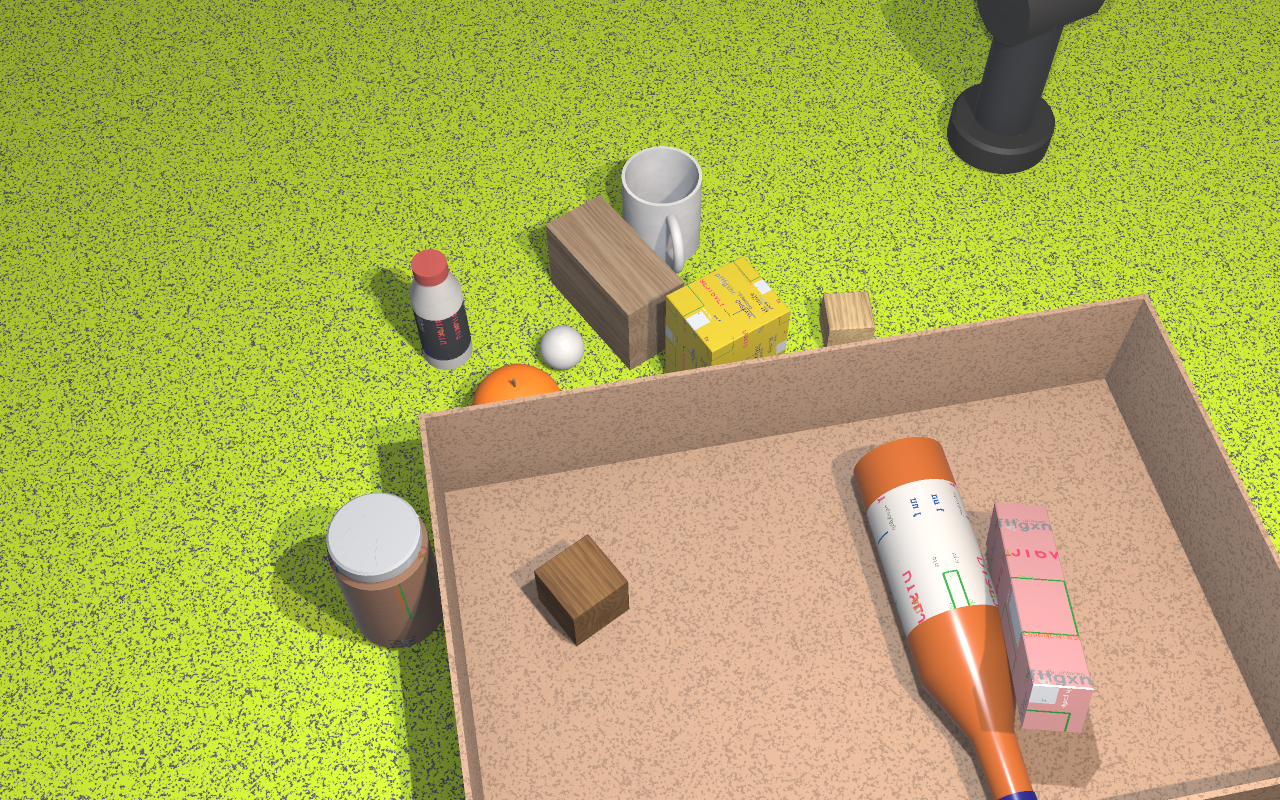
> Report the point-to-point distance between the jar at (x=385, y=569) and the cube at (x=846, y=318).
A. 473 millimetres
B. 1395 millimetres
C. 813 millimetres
A
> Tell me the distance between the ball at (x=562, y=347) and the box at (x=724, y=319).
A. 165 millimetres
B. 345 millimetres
A
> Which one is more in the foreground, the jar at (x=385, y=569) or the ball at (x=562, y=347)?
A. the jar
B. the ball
A
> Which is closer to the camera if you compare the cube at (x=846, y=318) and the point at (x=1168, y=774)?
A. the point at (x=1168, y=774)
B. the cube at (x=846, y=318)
A
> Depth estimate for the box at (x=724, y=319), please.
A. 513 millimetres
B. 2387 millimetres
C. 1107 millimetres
C
